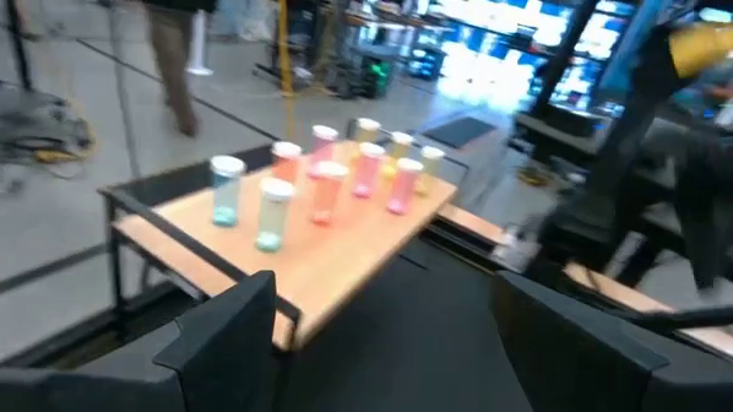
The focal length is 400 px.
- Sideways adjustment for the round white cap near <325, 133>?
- That's 3.4 centimeters to the left.
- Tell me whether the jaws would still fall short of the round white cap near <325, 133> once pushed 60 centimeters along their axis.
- No
